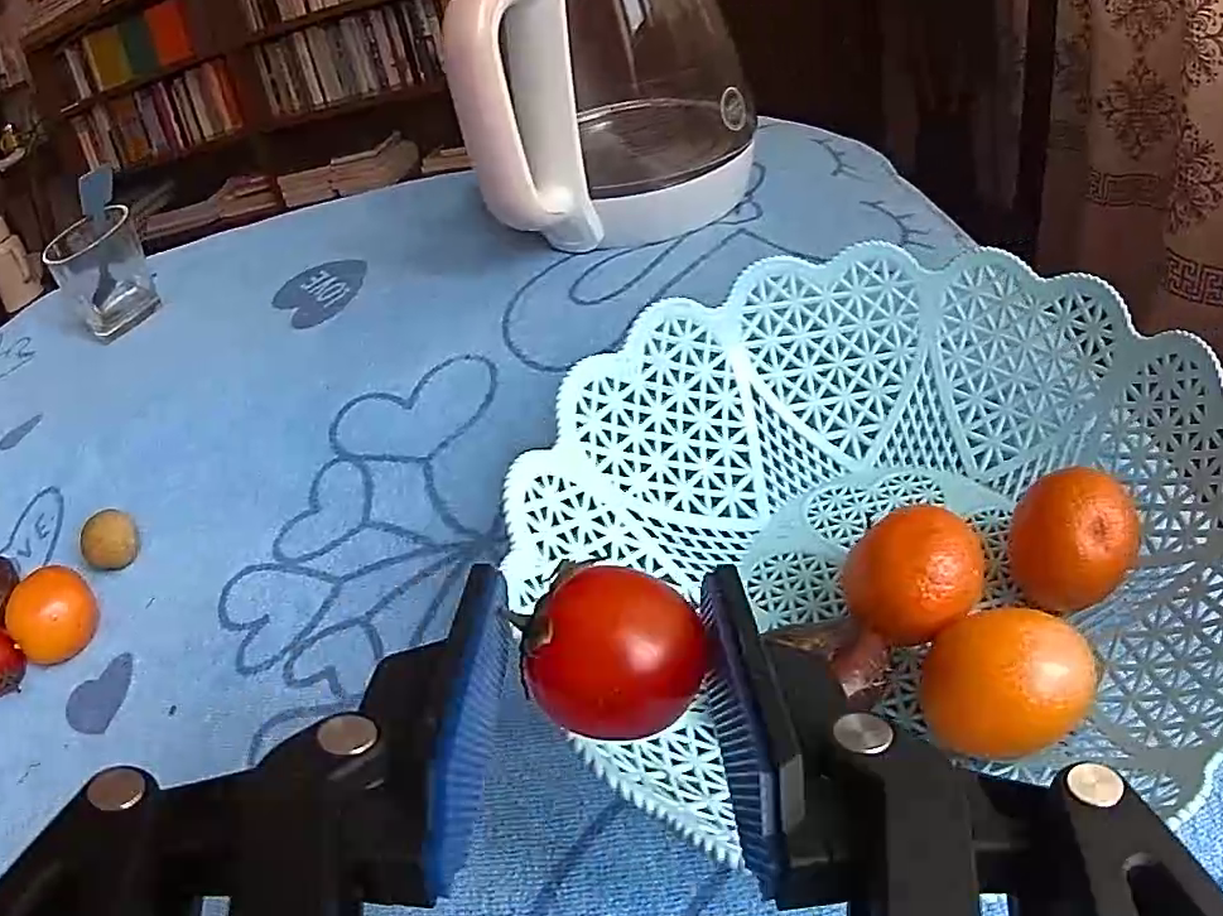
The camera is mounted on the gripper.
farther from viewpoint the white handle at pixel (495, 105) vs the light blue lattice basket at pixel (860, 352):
the white handle
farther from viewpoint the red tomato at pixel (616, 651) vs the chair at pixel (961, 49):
the chair
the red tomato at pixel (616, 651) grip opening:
2.8 cm
